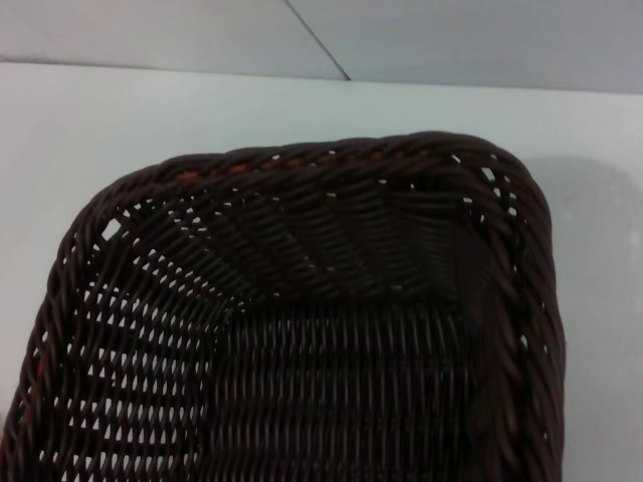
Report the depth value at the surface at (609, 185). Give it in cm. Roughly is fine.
~30cm

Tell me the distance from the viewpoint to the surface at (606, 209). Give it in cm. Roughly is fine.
~30cm

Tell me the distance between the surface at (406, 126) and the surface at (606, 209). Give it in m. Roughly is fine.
~0.12m

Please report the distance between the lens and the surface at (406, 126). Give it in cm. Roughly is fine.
~36cm

